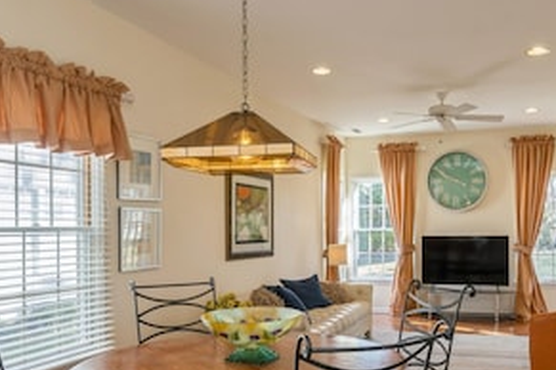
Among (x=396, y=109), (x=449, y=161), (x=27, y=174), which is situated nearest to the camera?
(x=27, y=174)

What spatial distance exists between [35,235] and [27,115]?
73cm

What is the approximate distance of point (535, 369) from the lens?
13.0 feet

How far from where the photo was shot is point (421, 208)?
8.11 metres

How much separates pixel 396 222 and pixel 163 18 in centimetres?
517

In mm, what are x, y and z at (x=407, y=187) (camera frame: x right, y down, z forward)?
(2021, 53, 8056)

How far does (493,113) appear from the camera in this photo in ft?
22.1

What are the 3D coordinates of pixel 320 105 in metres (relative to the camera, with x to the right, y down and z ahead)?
(0.54, -0.93, 6.53)

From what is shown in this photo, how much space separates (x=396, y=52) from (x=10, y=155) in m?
2.92

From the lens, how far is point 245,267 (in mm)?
5604

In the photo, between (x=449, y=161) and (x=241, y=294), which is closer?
(x=241, y=294)

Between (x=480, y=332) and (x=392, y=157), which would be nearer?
(x=480, y=332)

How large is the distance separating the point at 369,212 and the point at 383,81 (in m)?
3.61

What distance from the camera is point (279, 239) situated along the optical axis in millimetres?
6408

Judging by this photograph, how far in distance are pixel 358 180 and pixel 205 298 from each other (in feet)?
14.7

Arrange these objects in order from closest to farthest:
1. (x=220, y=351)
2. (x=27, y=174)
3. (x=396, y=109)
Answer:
(x=220, y=351), (x=27, y=174), (x=396, y=109)

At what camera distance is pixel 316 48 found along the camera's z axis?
449 centimetres

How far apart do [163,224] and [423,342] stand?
3026 mm

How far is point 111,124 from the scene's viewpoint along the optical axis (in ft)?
12.3

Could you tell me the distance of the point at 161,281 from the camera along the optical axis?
431cm

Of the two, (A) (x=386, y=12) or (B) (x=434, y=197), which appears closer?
(A) (x=386, y=12)

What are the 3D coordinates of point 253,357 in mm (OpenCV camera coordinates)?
(-95, 746, 2296)

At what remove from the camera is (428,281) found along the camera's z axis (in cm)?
774
